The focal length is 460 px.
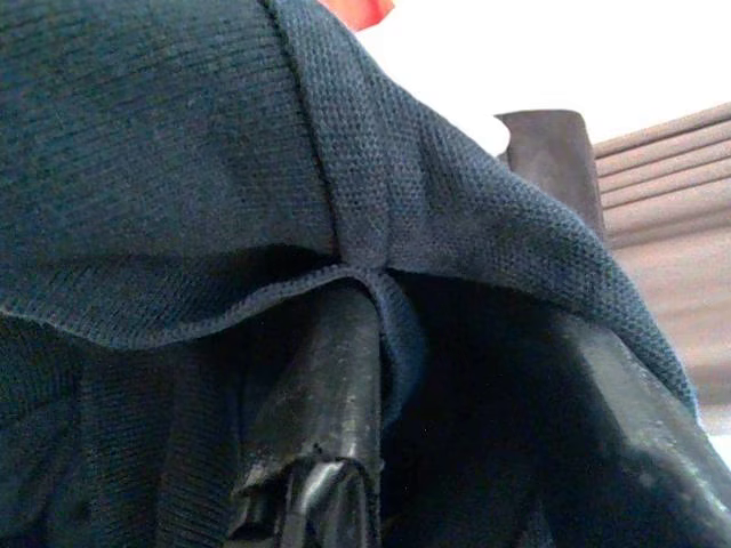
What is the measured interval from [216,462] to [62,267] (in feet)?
0.138

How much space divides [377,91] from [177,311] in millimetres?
48

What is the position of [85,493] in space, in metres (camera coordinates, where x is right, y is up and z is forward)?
(-0.052, -0.041, 0.086)

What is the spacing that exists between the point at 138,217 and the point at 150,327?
0.85 inches

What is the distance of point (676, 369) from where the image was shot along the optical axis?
6.7cm

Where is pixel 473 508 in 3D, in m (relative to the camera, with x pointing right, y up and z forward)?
(0.019, -0.041, 0.080)

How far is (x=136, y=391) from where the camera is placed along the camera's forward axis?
3.41 inches

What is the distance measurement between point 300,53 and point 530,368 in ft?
0.188

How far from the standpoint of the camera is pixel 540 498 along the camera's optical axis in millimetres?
71

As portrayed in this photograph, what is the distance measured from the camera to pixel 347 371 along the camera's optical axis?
0.202 feet

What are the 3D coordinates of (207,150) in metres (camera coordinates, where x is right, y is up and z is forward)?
(-0.022, 0.017, 0.064)

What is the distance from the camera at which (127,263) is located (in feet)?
0.229

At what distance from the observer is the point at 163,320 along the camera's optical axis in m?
0.076

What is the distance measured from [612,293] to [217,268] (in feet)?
0.207

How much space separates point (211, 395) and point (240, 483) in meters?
0.036

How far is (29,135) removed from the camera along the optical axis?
54 mm

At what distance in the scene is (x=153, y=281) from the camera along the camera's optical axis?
0.241 ft

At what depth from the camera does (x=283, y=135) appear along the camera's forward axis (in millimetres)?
67
